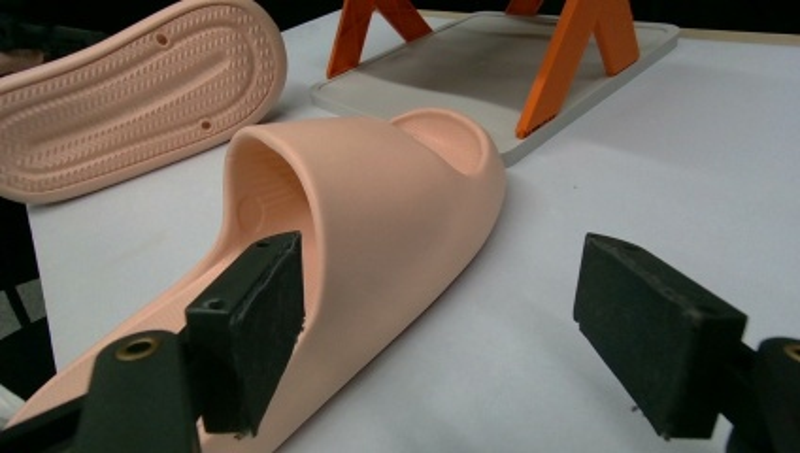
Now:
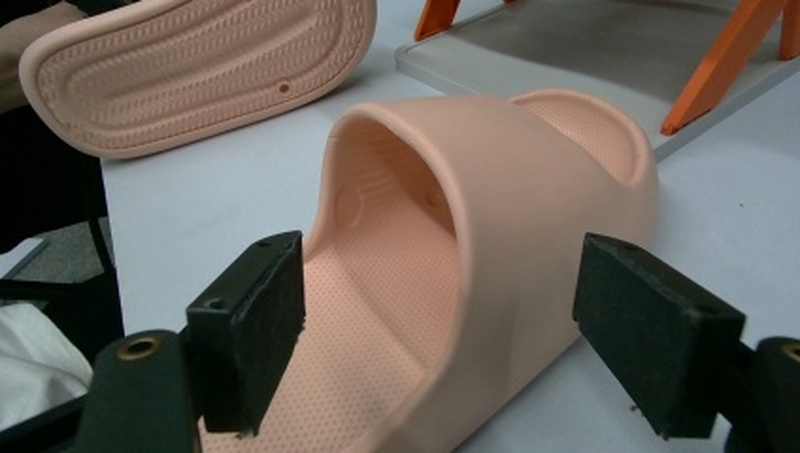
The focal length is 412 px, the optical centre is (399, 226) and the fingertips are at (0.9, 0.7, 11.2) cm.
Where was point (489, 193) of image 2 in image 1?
[340, 189]
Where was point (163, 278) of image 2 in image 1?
[92, 303]
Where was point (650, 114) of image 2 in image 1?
[510, 123]
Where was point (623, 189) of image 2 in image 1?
[465, 179]
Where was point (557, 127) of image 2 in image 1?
[420, 136]
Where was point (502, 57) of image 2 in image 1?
[401, 87]
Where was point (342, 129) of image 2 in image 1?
[235, 150]
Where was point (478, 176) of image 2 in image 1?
[332, 177]
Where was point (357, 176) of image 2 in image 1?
[256, 188]
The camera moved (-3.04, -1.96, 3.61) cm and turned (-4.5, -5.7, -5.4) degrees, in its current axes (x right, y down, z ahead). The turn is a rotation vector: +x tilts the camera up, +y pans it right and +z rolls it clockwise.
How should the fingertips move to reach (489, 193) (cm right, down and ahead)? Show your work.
Match in image 1: (340, 189)
Lens distortion: small
Without the rotation = (340, 189) rotated by (4.5, 5.7, 5.4) degrees = (386, 153)
Disparity in x = 386 - 489 = -103 px
Pixels from centre = 386 - 399 = -13 px
Depth = (focal length · move right - pixels from centre · move ahead) / disparity = (412 · (-3.04) - (-13) · 3.61) / (-103) = (-1252.48 - (-46.93)) / (-103) = -1205.55 / (-103) = 11.7 cm
Right of the camera = (x - centre x) · depth / focal length = (489 - 399) · 11.7 / 412 = 2.6 cm
Down from the camera = (y - centre y) · depth / focal length = (193 - 226) · 11.7 / 412 = -0.9 cm
Offset = (right, down, depth) - fingertips = (2.6, -0.9, 11.7) - (0.9, 0.7, 11.2) = (1.7, -1.6, 0.5) cm
If I closed now, would that point be between the fingertips? maybe
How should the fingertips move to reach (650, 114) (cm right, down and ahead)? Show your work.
Match in image 1: (510, 123)
Lens distortion: small
Without the rotation = (510, 123) rotated by (4.5, 5.7, 5.4) degrees = (570, 97)
Disparity in x = 570 - 650 = -80 px
Pixels from centre = 570 - 399 = 171 px
Depth = (focal length · move right - pixels from centre · move ahead) / disparity = (412 · (-3.04) - 171 · 3.61) / (-80) = (-1252.48 - 617.31) / (-80) = -1869.79 / (-80) = 23.4 cm
Right of the camera = (x - centre x) · depth / focal length = (650 - 399) · 23.4 / 412 = 14.3 cm
Down from the camera = (y - centre y) · depth / focal length = (114 - 226) · 23.4 / 412 = -6.4 cm
Offset = (right, down, depth) - fingertips = (14.3, -6.4, 23.4) - (0.9, 0.7, 11.2) = (13.4, -7.1, 12.2) cm
If I closed now, would that point be between the fingertips? no
